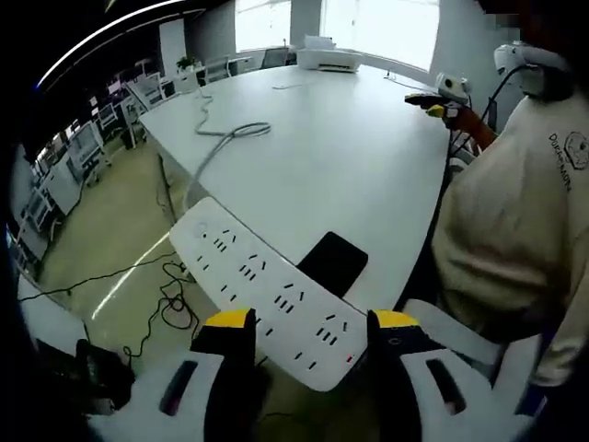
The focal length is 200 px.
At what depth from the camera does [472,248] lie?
234 mm

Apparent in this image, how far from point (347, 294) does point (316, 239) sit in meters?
0.063

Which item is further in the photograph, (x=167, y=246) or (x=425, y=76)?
(x=425, y=76)

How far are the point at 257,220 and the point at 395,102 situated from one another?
0.682 metres

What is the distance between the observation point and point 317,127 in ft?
1.169

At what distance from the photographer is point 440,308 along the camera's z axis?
0.272m

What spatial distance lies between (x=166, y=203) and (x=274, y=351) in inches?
44.93

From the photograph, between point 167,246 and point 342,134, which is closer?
point 342,134

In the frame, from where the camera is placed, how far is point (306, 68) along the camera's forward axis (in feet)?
3.265

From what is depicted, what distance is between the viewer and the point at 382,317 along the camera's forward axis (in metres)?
0.092

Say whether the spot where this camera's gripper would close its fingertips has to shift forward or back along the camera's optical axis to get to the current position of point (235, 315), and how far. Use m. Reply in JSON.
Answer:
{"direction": "back", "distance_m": 0.035}

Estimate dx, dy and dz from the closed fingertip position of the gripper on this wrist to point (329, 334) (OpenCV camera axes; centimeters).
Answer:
(1.8, 3.5, 0.3)

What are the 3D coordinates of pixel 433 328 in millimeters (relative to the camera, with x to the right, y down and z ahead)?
(188, 161, 213)

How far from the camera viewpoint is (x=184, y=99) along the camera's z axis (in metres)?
0.609

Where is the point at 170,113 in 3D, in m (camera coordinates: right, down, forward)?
(-0.502, -0.392, 0.491)

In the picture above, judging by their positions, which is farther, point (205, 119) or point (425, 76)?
point (425, 76)

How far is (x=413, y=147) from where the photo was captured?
337 mm

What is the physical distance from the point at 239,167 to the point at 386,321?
26.5 centimetres

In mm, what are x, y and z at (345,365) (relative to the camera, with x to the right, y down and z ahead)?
(28, 107, 113)

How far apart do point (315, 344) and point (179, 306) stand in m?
1.024

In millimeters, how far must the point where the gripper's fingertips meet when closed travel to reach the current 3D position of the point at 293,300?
25

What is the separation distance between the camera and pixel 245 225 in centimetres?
20.4

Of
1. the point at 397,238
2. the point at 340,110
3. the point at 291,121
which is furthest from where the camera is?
the point at 340,110

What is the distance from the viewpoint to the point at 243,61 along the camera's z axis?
2.384 meters

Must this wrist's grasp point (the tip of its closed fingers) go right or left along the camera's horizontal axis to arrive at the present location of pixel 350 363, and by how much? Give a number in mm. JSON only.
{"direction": "right", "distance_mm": 34}

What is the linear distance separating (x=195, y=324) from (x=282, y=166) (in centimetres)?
93.2

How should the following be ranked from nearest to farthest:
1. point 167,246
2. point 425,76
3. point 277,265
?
point 277,265 → point 167,246 → point 425,76
